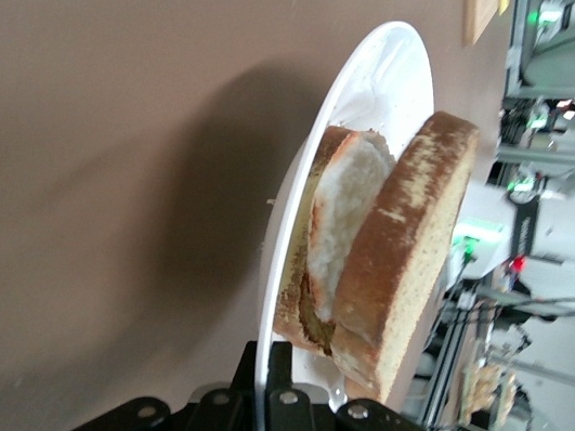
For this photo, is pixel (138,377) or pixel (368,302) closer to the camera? pixel (368,302)
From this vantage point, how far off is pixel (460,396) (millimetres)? 1651 millimeters
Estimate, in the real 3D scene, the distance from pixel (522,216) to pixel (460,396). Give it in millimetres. 1191 millimeters
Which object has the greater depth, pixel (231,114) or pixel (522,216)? pixel (522,216)
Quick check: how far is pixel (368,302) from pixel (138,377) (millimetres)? 113 millimeters
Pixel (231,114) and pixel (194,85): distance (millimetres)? 30 millimeters
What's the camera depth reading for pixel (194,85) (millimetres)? 188 millimeters
